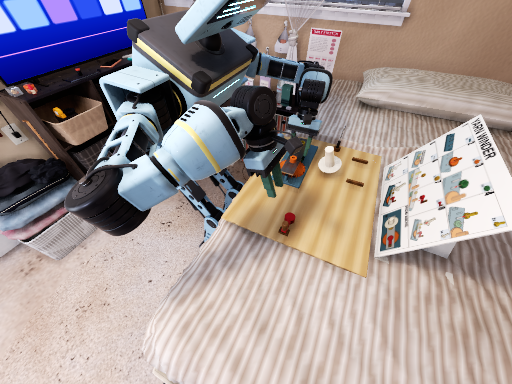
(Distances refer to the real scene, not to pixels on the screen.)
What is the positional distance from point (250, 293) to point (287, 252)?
0.495 feet

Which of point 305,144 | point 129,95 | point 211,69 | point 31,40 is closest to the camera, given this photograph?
point 129,95

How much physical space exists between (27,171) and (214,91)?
1.382m

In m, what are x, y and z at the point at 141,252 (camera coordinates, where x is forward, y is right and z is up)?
(1.499, -0.808, -0.427)

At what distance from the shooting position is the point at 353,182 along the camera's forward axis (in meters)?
0.770

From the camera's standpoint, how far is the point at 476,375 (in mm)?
425

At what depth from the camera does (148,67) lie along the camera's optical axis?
59.7 cm

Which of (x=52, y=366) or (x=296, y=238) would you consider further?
(x=52, y=366)

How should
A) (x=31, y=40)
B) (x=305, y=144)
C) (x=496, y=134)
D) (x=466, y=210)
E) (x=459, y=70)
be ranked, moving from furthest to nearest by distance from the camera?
1. (x=459, y=70)
2. (x=31, y=40)
3. (x=496, y=134)
4. (x=305, y=144)
5. (x=466, y=210)

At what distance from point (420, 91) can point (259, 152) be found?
1.122m

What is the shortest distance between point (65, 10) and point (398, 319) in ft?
6.713

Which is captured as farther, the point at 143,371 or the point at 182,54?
the point at 143,371

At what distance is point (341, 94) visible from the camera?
1.327 meters

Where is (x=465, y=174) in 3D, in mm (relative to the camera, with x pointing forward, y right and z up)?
(524, 516, 43)

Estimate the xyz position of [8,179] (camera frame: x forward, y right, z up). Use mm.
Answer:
(1192, -1388, 70)

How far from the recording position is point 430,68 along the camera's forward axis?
52.20 inches

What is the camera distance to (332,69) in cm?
155.8

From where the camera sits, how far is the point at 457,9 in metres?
1.126

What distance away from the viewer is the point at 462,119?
1.066 m

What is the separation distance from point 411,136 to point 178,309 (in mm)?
1173

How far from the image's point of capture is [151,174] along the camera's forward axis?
0.328 m

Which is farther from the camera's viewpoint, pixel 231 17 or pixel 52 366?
pixel 52 366

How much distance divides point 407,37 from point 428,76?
33.4 cm
